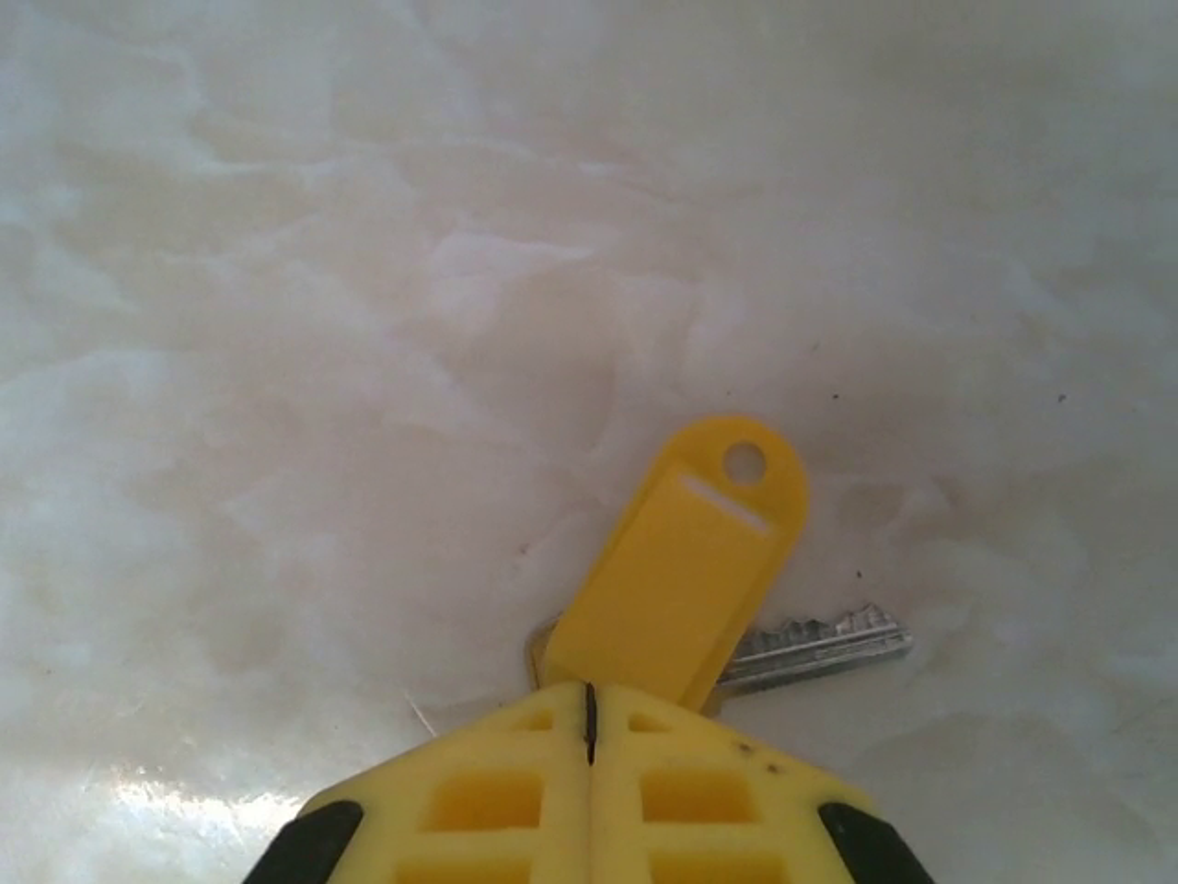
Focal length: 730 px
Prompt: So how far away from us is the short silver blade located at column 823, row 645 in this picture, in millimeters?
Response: It's 100mm away.

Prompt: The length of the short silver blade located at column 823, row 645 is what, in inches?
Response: Estimated 1.0in.

